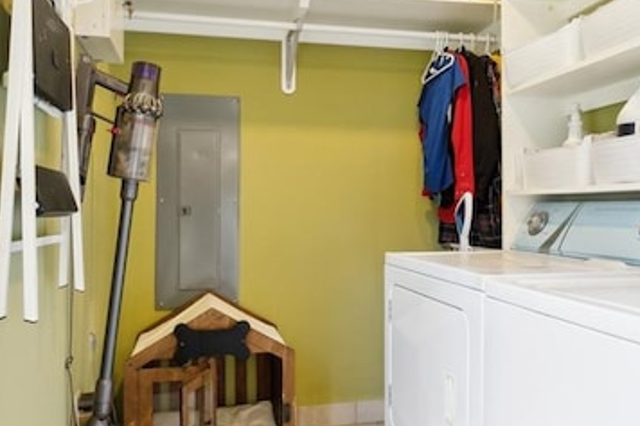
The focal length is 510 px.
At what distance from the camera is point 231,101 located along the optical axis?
261cm

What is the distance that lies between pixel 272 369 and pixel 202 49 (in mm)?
1640

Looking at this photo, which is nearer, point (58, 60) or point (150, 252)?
point (58, 60)

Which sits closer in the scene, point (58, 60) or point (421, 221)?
point (58, 60)

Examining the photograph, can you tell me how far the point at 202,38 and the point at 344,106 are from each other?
787 mm

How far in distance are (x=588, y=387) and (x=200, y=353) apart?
1.50 meters

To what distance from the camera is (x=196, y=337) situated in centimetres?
201

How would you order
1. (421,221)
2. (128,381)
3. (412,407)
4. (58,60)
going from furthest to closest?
(421,221), (128,381), (412,407), (58,60)

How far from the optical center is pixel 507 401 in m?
1.10

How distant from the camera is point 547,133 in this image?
2.04 meters

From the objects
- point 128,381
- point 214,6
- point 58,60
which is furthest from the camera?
point 214,6

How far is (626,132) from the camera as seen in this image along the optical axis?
154 centimetres

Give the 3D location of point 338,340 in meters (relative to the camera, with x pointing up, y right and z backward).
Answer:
(-0.69, 0.11, -2.71)

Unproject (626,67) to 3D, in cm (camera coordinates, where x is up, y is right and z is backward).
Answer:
(47, 98, -161)

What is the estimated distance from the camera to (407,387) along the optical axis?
167 cm

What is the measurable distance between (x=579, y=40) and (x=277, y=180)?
59.7 inches

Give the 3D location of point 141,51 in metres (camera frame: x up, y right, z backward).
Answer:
(0.78, -0.86, -2.54)

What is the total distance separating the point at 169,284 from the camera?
2.56m

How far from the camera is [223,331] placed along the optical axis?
2031 millimetres

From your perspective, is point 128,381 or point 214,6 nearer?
point 128,381

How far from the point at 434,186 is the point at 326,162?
1.94 ft

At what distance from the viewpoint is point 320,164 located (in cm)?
270

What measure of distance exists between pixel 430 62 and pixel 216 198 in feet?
4.35
